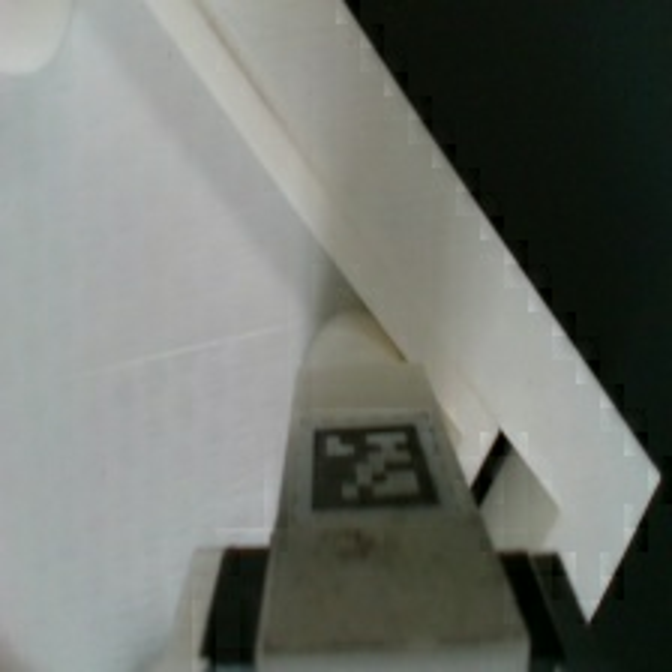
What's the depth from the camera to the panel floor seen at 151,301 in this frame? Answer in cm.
It's 14.1 centimetres away.

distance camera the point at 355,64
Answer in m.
Approximately 0.106 metres.

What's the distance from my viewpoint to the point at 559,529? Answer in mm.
Maybe 124 millimetres.

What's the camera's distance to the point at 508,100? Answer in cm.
Somewhere near 13.7 centimetres.

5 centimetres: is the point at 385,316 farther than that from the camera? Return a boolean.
true

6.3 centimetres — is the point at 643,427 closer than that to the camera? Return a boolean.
false

